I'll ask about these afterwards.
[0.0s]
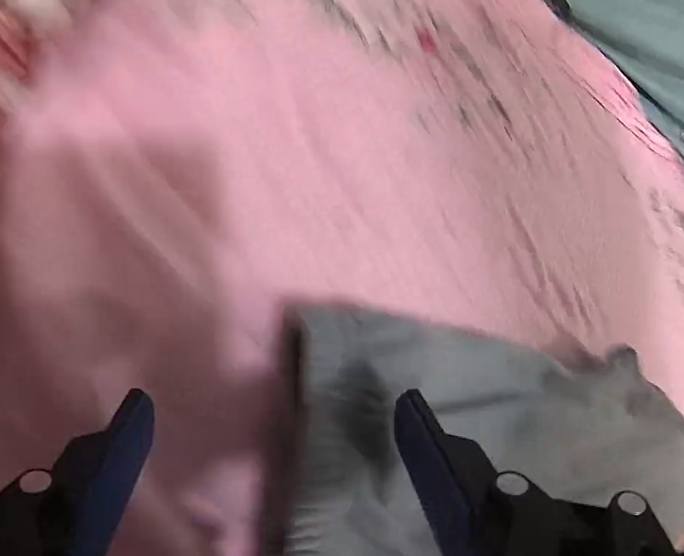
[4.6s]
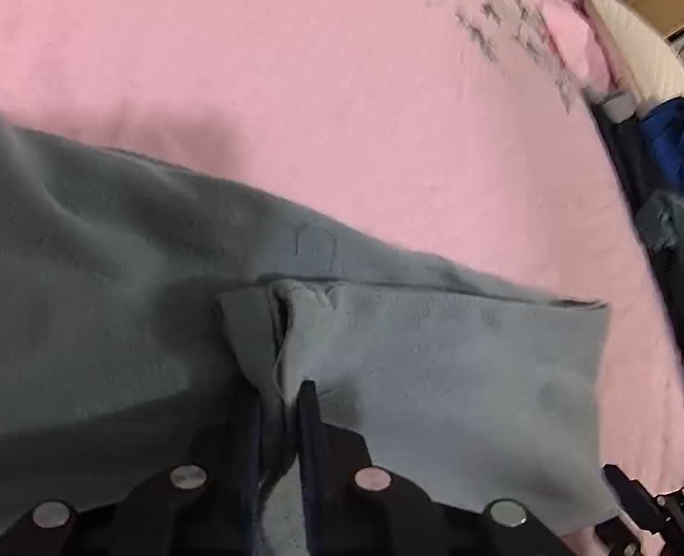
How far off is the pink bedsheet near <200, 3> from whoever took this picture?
Close to 154 mm.
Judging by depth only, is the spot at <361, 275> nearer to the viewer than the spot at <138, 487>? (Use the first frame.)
Nope.
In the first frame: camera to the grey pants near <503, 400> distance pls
The camera is 200 mm from the grey pants near <503, 400>.
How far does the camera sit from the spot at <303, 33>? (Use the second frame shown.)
The camera is 184 mm from the spot at <303, 33>.
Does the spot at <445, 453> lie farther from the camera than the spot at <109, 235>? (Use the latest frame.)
Yep.
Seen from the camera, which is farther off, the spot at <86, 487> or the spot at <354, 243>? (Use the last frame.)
It's the spot at <354, 243>.
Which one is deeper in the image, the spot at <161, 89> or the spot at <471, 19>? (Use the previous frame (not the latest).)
I think the spot at <471, 19>.
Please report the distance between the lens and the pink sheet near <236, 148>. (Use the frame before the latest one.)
190 mm from the camera.
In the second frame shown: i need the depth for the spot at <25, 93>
105 mm from the camera.
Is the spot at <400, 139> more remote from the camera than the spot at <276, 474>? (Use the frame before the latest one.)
Yep.
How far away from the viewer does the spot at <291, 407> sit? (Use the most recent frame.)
108 mm from the camera.
